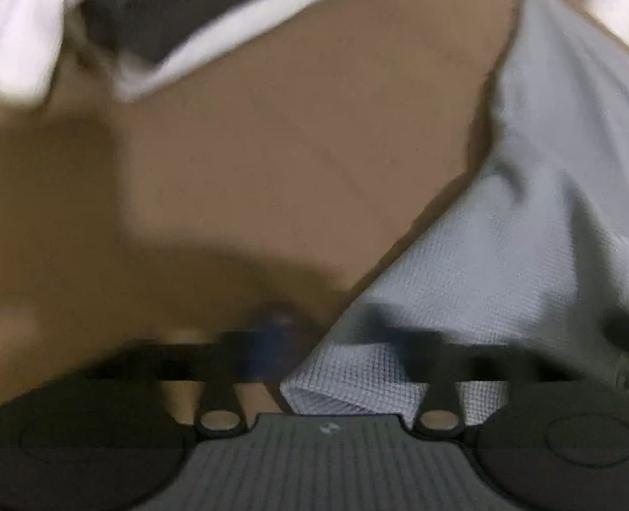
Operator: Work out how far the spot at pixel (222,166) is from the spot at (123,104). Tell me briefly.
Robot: 8.3 cm or so.
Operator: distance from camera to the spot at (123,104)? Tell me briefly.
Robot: Around 20.2 cm.
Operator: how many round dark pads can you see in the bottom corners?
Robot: two, one on each side
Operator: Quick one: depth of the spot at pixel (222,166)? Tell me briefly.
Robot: About 20.4 cm from the camera.
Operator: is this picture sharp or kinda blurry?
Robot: it's fairly blurry, especially around the dark parts near the bottom.
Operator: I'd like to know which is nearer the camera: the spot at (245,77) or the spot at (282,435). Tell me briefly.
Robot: Should be the spot at (282,435).
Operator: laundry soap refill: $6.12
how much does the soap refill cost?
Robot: $6.12
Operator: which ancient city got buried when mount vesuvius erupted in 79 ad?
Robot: pompeii was buried under the ash, along with nearby towns like herculaneum.
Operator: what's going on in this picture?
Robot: a dark gripper with a ribbed middle section is over a brown surface, with grey textured fabric on the right and some white and dark material at the top left.
